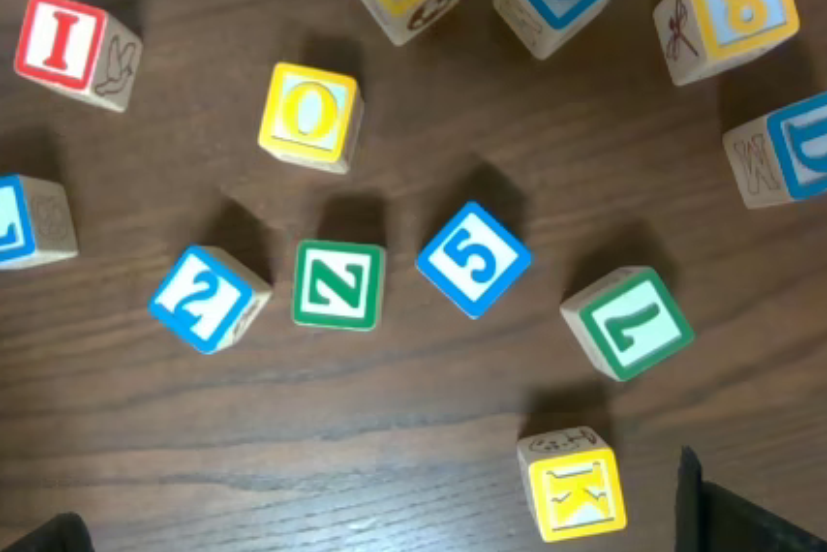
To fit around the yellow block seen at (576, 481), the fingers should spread 31mm.
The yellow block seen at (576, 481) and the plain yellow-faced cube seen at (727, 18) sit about 163mm from each other.
